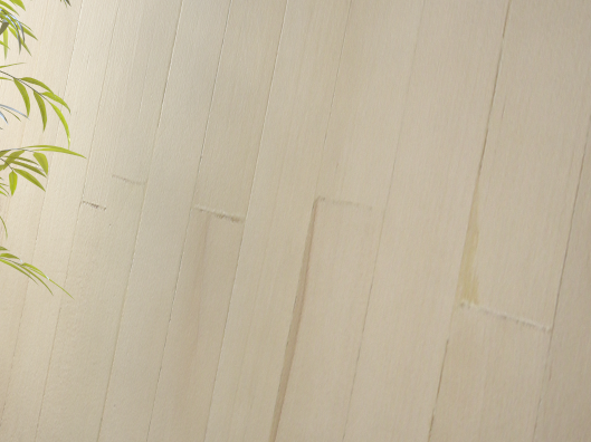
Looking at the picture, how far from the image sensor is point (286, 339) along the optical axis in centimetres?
187

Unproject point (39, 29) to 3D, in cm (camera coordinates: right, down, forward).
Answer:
(-70, -53, 271)

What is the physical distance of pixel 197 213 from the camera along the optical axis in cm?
211

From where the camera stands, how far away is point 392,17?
176cm

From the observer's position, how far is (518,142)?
5.04ft

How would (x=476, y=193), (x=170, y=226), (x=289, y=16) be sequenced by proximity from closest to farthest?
(x=476, y=193) < (x=289, y=16) < (x=170, y=226)

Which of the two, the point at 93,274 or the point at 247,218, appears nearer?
the point at 247,218

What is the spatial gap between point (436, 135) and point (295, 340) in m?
0.48

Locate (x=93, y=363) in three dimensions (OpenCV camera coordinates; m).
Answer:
(-0.47, 0.33, 2.34)

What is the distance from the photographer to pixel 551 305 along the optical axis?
1.47 metres

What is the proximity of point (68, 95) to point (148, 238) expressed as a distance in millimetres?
551

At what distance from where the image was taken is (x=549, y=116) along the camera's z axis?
150cm

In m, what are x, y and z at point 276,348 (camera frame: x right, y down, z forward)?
(-0.04, 0.24, 1.89)

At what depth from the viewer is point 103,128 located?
2.42 meters

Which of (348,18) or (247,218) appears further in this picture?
(247,218)

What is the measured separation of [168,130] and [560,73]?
101 cm

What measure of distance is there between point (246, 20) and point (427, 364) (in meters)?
0.85

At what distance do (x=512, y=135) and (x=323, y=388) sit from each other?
1.90ft

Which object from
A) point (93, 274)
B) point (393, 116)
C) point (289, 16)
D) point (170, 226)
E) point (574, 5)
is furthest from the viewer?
point (93, 274)

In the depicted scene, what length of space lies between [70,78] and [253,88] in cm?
74

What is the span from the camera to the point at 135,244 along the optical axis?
2266mm

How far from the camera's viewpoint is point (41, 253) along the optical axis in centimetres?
257

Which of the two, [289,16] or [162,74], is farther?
[162,74]
